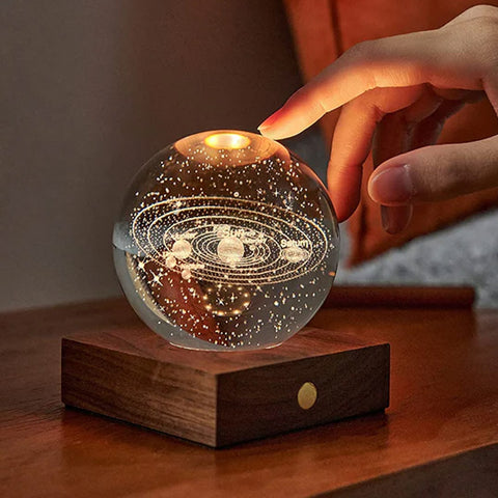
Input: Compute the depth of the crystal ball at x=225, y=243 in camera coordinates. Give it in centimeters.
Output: It's 37.2 centimeters away.
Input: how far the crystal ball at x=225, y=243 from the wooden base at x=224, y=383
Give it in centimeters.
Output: It's about 4.1 centimeters.
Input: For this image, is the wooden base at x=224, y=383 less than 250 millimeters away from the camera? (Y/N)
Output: N
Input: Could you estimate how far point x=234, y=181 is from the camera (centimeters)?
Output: Somewhere near 36.9 centimeters.
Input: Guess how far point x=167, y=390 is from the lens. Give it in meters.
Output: The camera is 0.371 meters from point x=167, y=390.
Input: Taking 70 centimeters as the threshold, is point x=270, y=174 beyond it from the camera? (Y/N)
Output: N
